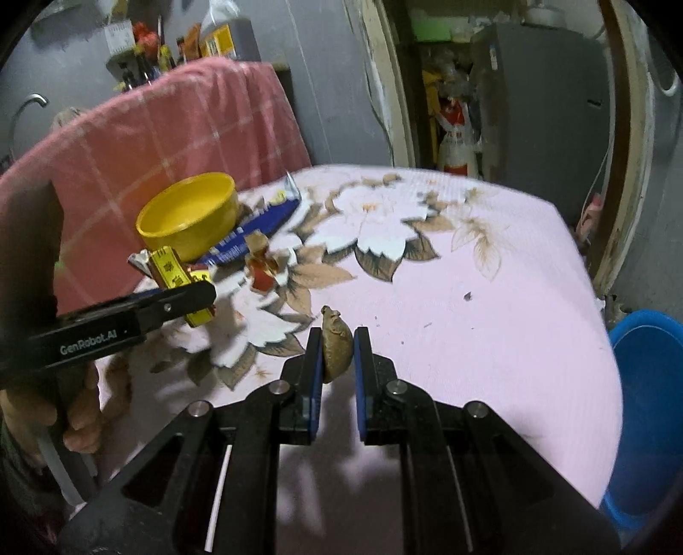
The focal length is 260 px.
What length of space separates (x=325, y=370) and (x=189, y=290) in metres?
0.099

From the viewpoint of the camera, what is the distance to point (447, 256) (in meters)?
0.166

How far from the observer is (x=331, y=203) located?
25.5 centimetres

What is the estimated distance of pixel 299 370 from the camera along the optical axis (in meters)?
0.088

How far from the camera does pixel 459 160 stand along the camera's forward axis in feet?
4.193

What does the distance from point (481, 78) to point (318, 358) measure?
1352 mm

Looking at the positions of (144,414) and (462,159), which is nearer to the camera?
(144,414)

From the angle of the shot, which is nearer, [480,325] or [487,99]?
[480,325]

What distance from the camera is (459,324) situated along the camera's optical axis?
0.428 ft

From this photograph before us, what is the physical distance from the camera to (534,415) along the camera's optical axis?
8.1 centimetres

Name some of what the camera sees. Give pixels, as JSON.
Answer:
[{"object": "blue plastic bucket", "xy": [648, 410]}]

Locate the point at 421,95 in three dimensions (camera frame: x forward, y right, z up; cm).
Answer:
(109.3, 44.4, 91.4)

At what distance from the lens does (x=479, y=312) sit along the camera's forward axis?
13.1 centimetres

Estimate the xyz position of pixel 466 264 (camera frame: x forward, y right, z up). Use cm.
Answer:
(15.5, 8.4, 0.4)

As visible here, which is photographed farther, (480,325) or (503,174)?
(503,174)

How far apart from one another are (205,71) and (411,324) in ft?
1.565

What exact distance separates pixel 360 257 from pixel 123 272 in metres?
0.309

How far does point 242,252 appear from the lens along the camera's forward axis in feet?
0.796
